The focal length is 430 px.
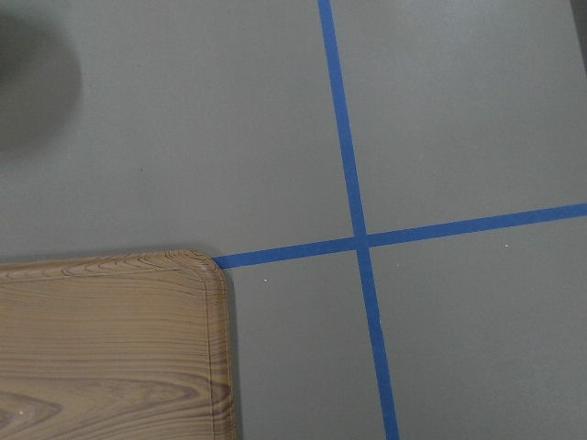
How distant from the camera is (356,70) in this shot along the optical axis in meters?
0.348

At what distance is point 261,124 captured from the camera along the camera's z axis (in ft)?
1.127

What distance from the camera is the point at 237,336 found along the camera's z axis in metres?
0.328

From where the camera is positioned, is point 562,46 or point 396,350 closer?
point 396,350

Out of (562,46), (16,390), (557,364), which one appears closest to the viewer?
(16,390)

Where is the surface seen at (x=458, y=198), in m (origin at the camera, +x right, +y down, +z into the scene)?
(0.131, -0.019, 0.340)

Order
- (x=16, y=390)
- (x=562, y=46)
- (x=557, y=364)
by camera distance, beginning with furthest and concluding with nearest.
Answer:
1. (x=562, y=46)
2. (x=557, y=364)
3. (x=16, y=390)

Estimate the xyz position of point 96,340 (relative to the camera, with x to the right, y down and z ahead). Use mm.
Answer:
(-144, 86, 312)

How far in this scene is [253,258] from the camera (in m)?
0.334

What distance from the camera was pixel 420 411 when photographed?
12.80 inches

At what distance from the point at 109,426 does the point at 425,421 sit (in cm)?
23.3

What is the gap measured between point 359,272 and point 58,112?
10.76 inches

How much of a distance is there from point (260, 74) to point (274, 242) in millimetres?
137

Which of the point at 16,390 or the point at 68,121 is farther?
the point at 68,121

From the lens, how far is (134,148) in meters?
0.340

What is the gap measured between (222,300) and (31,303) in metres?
0.140

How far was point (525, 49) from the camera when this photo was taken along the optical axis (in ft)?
1.152

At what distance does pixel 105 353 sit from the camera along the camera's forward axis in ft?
1.021

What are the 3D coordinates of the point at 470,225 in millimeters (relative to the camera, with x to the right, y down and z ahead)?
(140, 2, 338)

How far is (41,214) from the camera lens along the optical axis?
334 mm

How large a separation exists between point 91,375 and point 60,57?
253 millimetres

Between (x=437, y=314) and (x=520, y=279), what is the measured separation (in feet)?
0.237
